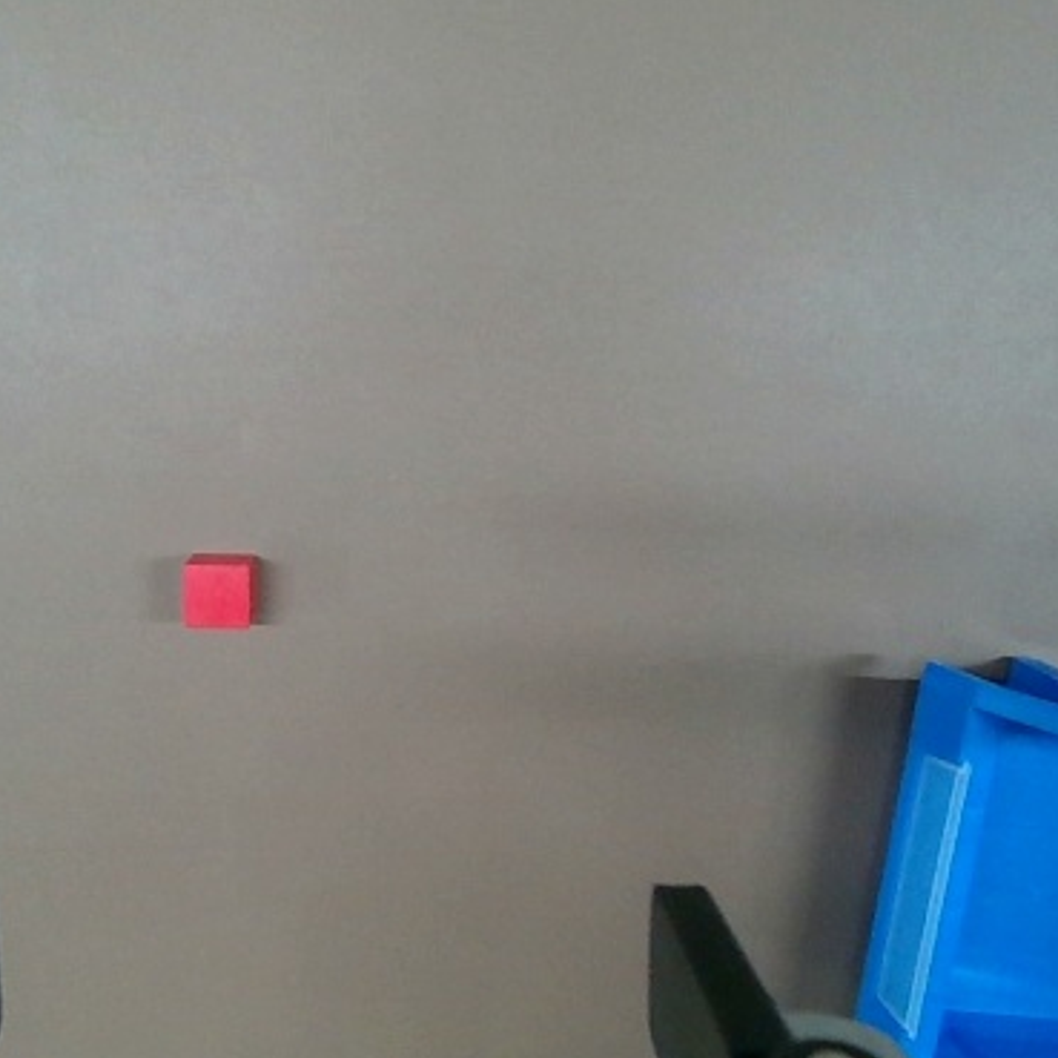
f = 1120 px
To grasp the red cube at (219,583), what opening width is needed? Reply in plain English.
The red cube at (219,583) is approximately 39 mm in width.
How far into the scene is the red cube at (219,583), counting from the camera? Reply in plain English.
Seen from the camera, the red cube at (219,583) lies at a depth of 597 mm.
